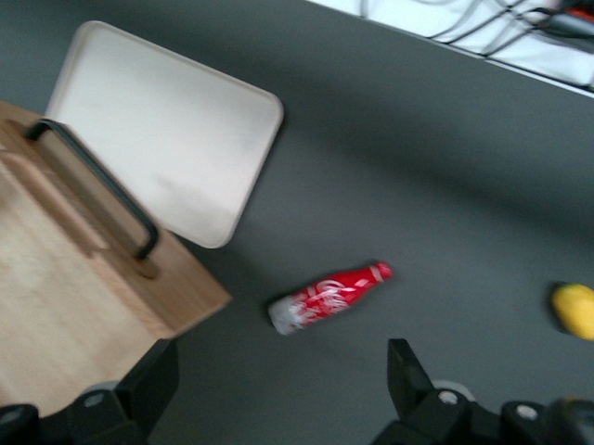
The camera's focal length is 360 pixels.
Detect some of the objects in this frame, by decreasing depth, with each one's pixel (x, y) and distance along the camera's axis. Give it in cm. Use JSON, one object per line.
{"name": "white tray", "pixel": [190, 140], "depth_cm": 59.0}
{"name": "red coca-cola bottle", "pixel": [330, 295], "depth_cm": 53.2}
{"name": "yellow lemon", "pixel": [573, 304], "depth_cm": 50.3}

